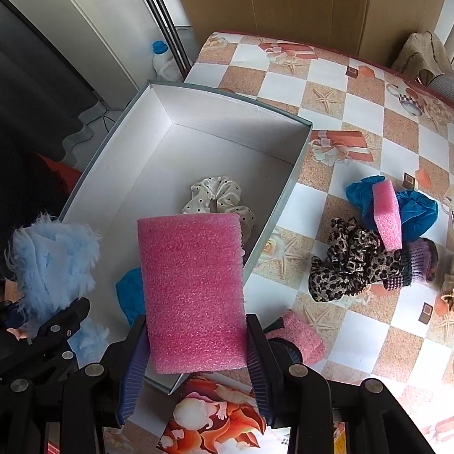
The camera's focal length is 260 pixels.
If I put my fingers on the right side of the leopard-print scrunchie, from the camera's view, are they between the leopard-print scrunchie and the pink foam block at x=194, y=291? no
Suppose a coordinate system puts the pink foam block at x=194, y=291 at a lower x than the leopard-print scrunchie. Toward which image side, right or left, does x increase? right
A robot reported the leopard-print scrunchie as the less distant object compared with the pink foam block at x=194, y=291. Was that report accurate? no
